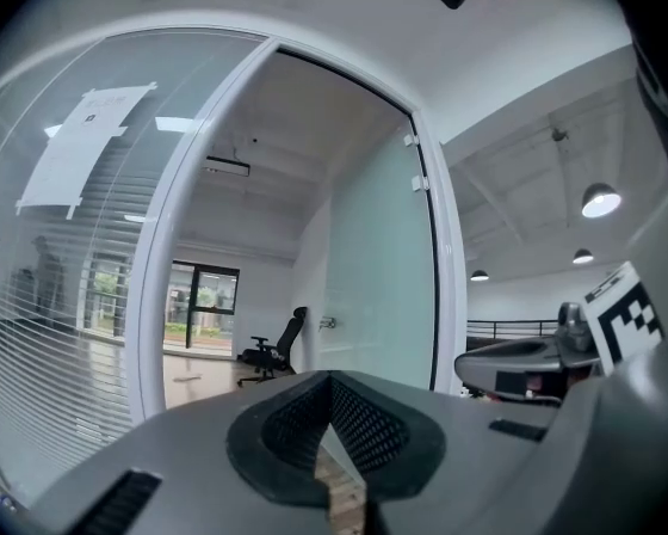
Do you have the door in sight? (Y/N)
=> Y
